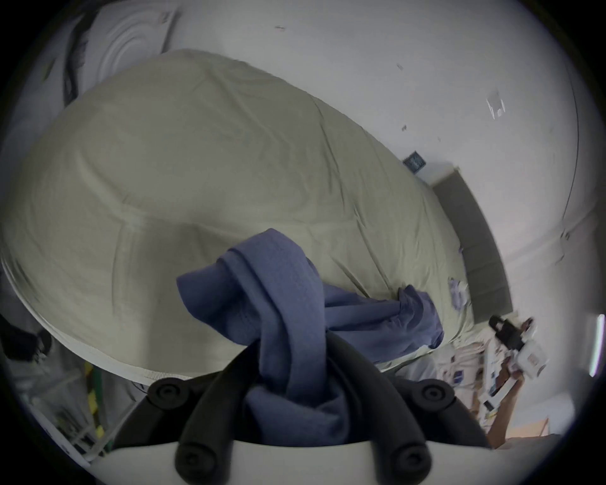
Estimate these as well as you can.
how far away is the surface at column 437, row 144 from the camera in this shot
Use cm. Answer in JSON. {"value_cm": 96.9}
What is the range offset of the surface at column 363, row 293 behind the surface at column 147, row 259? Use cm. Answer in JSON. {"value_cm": 16.4}
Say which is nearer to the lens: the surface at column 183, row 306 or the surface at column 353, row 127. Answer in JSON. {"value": "surface at column 183, row 306"}
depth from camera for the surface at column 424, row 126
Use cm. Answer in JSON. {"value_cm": 87.7}
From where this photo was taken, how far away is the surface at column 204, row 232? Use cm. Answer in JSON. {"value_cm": 21.9}
